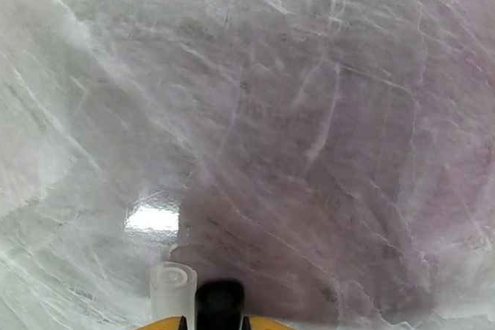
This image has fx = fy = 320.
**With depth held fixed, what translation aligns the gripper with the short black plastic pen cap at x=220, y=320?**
right 0 millimetres / up 4 millimetres

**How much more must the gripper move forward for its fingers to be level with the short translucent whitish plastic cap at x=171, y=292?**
11 millimetres

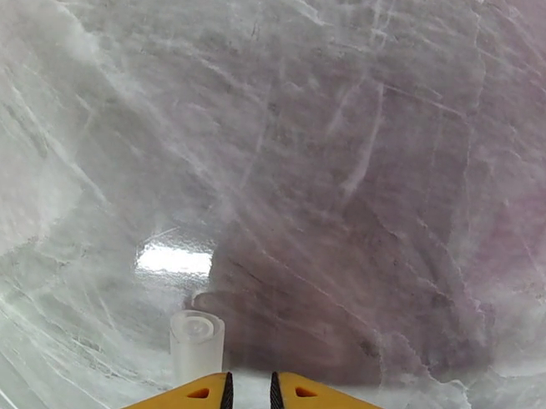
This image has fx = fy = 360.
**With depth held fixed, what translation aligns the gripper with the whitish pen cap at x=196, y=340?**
left 18 millimetres / up 7 millimetres

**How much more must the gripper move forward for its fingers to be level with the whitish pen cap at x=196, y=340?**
11 millimetres

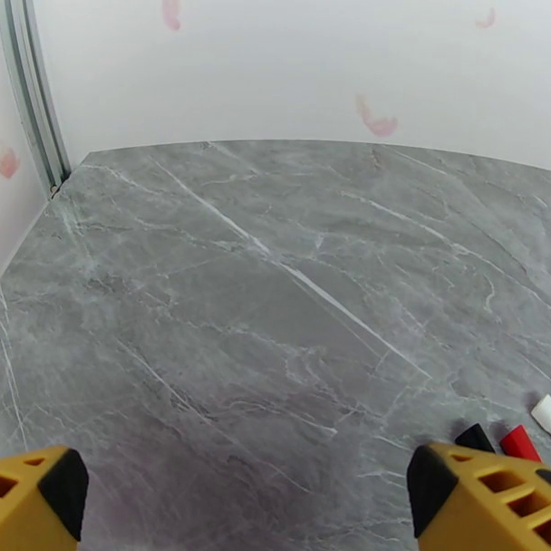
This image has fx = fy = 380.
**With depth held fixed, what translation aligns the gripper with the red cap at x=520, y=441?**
right 145 millimetres / down 60 millimetres

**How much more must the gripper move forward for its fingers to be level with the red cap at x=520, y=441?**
36 millimetres

